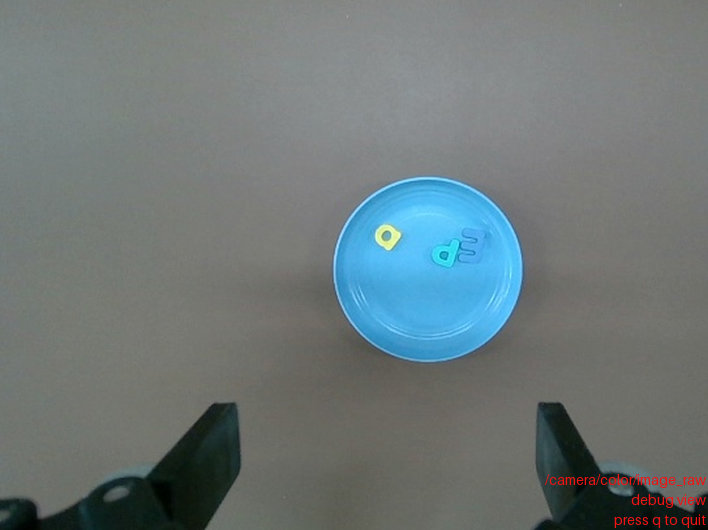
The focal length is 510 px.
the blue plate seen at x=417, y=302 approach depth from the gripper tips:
38.5 centimetres.
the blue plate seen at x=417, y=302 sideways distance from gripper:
Right by 0.6 centimetres.
